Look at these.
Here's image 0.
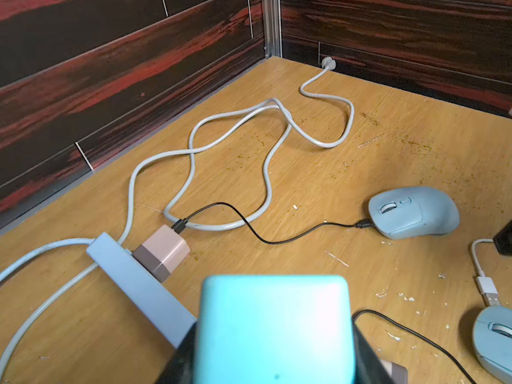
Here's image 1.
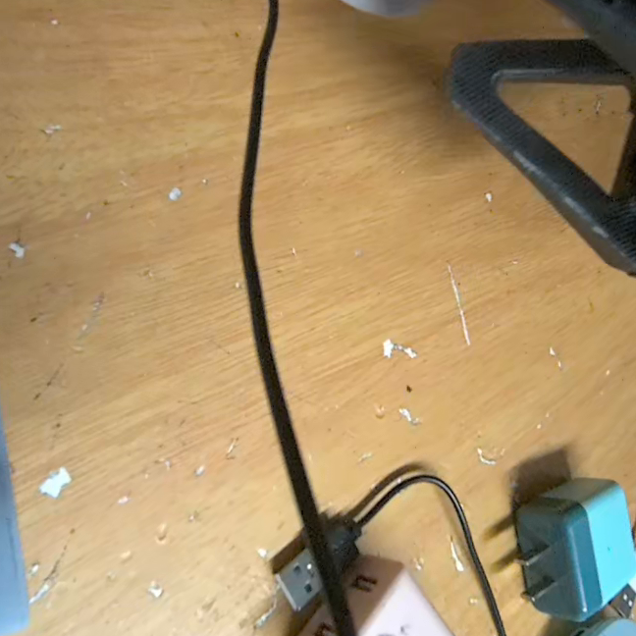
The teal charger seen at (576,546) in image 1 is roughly 51 mm across.
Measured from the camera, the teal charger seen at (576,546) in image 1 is 258 mm away.
